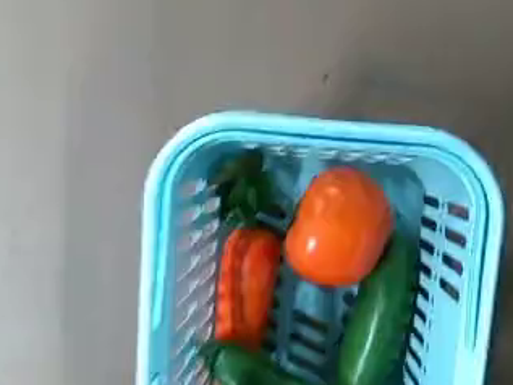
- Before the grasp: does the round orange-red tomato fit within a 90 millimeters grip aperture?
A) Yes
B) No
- A)
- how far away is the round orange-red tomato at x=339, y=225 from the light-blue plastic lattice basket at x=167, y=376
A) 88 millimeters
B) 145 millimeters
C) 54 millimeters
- B)
